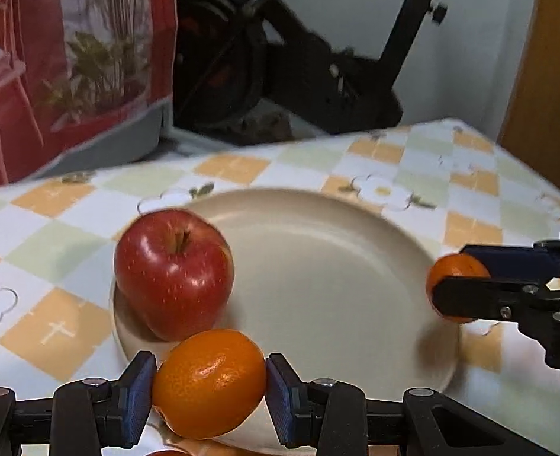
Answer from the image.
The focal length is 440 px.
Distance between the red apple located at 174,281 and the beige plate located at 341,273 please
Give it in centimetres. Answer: 13
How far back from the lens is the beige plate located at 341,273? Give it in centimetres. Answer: 29
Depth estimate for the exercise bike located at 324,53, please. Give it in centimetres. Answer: 101
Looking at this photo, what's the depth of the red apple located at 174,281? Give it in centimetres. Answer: 20
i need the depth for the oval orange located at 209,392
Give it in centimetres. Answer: 13
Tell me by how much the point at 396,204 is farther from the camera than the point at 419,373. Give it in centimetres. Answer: 15
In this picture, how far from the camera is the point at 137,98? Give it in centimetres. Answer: 111
